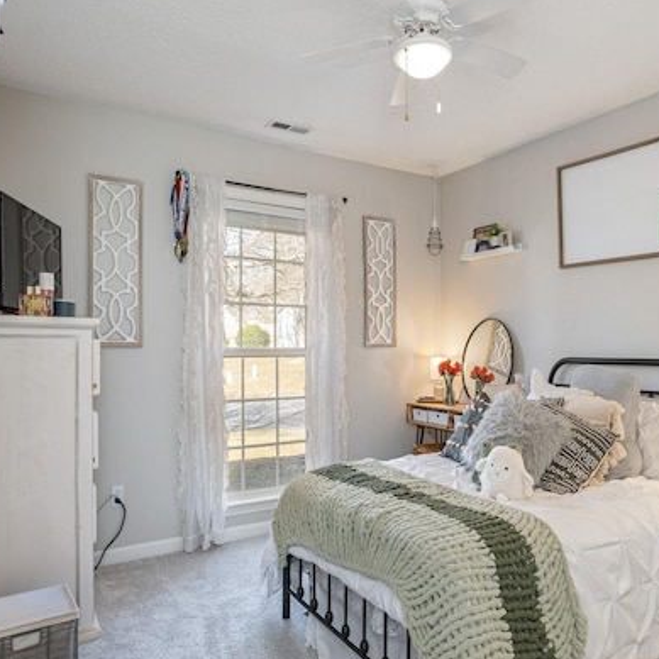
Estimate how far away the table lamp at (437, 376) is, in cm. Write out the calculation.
Edge pixels: (438, 355), (435, 400)
Actual size: about 36.5 cm
Size in the image = sqrt((438 - 435)^2 + (400 - 355)^2) = 45 px
Focal length: about 570 px
Depth = focal length * actual size / size in the image = 570 * 36.5 / 45 = 462.3 cm
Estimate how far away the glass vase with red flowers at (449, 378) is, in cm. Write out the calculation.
Edge pixels: (447, 358), (456, 403)
Actual size: about 34.4 cm
Size in the image = sqrt((456 - 447)^2 + (403 - 358)^2) = 46 px
Depth = focal length * actual size / size in the image = 570 * 34.4 / 46 = 426.3 cm
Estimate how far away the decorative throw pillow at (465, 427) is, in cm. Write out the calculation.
Edge pixels: (483, 391), (450, 459)
Actual size: about 40.4 cm
Size in the image = sqrt((483 - 450)^2 + (459 - 391)^2) = 76 px
Depth = focal length * actual size / size in the image = 570 * 40.4 / 76 = 303.0 cm
